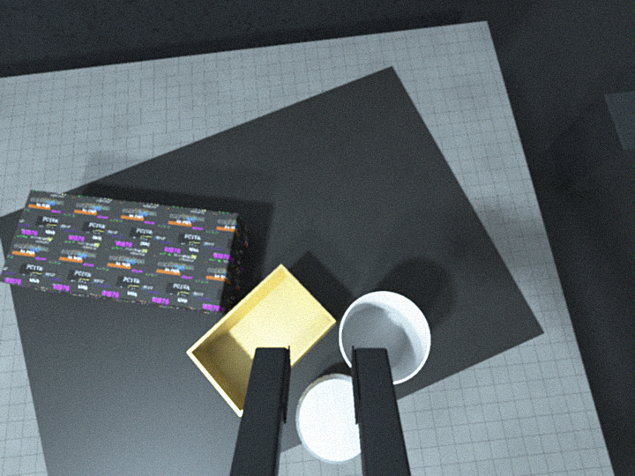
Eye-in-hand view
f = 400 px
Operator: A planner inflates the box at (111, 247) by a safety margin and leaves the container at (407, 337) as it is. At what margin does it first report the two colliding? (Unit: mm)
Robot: 126
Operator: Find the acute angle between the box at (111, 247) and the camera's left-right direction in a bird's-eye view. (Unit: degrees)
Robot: 8
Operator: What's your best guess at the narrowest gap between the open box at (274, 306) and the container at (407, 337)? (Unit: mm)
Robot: 7
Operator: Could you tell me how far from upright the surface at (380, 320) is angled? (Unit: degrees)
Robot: 90
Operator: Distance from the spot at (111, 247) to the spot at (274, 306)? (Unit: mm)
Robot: 191
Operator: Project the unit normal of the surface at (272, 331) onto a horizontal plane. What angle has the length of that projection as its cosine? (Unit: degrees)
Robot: 90
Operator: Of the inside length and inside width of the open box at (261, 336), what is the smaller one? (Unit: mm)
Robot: 79
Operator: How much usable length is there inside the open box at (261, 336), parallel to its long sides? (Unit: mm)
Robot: 127
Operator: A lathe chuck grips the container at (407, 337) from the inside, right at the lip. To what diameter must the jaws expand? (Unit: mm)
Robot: 77
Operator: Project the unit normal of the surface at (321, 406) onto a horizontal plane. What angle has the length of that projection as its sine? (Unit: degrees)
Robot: 0
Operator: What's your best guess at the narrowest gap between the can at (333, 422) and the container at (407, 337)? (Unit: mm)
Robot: 9
